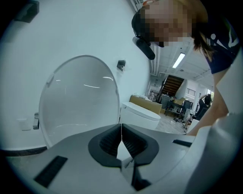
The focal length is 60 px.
What is the true 3D distance from the raised lid at 79,99 to the spot at pixel 131,136 (mm)? Number only. Answer: 217
Determine whether the spot at pixel 170,107 or the spot at pixel 85,87 is closer to the camera. Answer: spot at pixel 85,87
What depth would a depth sensor at the camera report for the raised lid at 79,99 (mm)? Number only. Answer: 192
Give the depth of the spot at pixel 95,60 relative to the camera. (Unit: mm) Number only. Answer: 215
Can you tell me whether the spot at pixel 114,70 or the spot at pixel 131,136 is closer to the camera? Answer: spot at pixel 131,136
